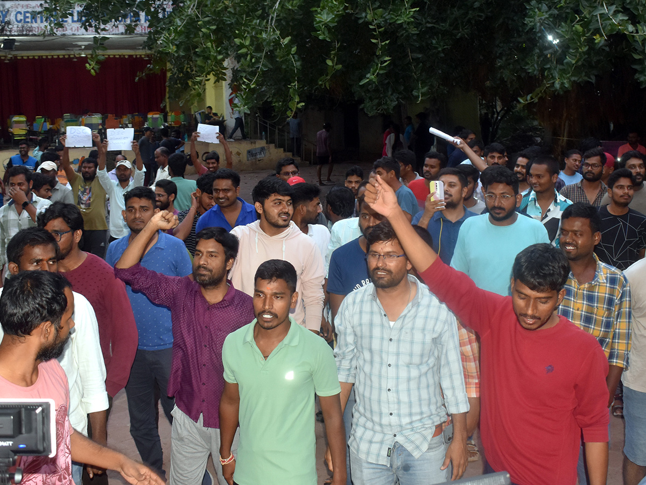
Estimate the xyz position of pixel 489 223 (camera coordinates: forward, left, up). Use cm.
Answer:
(449, -110, 13)

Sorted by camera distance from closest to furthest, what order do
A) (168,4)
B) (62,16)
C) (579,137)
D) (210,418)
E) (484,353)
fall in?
(484,353) → (210,418) → (62,16) → (168,4) → (579,137)

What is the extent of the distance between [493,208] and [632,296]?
1.06 metres

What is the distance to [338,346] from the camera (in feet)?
11.1

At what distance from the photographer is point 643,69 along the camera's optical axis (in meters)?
6.19

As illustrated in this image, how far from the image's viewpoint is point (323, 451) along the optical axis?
16.2ft

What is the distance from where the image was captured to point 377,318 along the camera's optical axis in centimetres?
324

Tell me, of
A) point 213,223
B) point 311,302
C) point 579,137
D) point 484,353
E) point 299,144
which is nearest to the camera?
point 484,353

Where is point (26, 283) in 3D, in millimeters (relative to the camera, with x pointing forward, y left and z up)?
(2566, 1123, -156)

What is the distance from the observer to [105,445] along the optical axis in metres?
2.99

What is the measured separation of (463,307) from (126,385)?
2359mm

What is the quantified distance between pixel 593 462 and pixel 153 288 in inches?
93.6

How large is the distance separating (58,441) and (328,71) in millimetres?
5301

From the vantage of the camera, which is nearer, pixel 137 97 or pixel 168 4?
pixel 168 4

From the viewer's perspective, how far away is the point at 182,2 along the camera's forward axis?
759 centimetres

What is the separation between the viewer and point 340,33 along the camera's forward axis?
767cm

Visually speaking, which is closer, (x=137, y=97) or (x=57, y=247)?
(x=57, y=247)

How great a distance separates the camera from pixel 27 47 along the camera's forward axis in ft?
65.0

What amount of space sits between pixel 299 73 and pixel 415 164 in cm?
213

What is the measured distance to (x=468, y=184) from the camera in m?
5.65

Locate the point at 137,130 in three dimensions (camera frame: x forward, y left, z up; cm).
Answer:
(2233, 613, 370)

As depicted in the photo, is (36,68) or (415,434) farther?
(36,68)

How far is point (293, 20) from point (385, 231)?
4.53m
